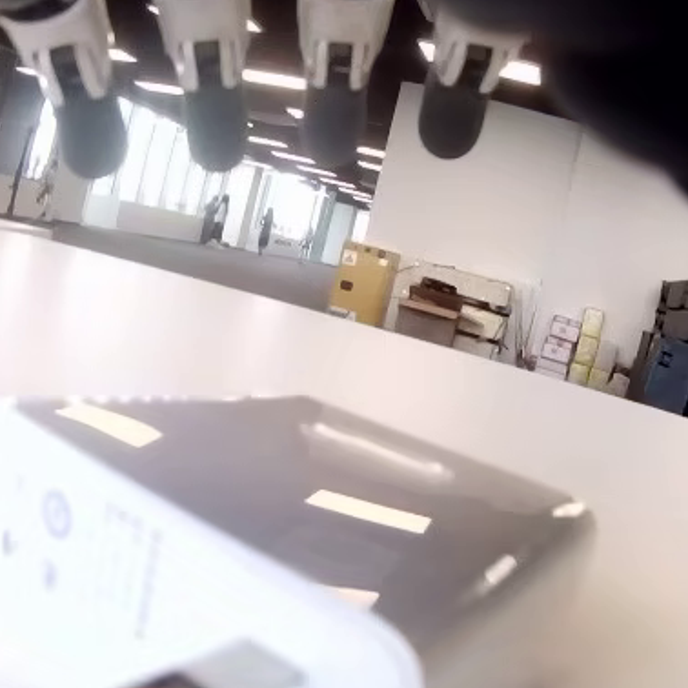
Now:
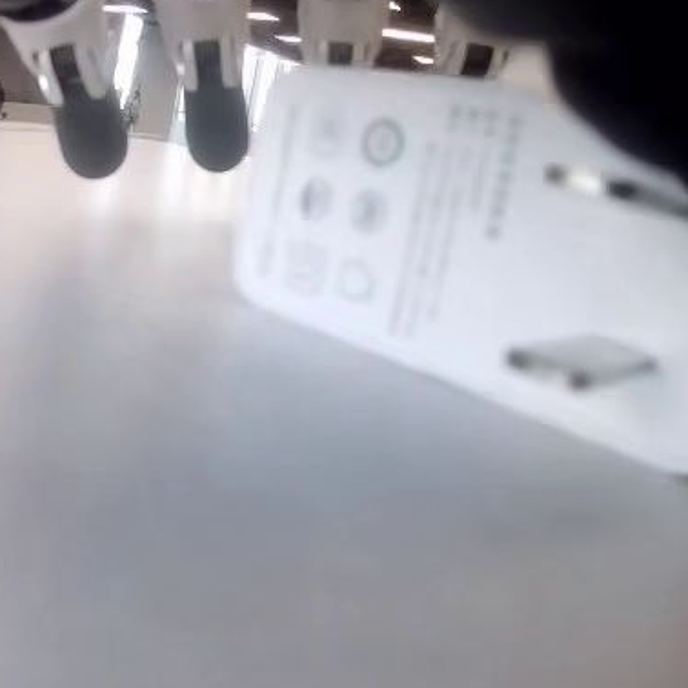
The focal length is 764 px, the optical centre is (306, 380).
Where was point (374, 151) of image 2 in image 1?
[52, 518]
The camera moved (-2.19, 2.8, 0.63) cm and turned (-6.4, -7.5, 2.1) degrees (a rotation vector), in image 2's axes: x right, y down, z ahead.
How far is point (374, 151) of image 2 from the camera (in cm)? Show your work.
In image 1: (52, 518)
Lens distortion: too large to triangulate
Depth by eye ~ 7.0 cm
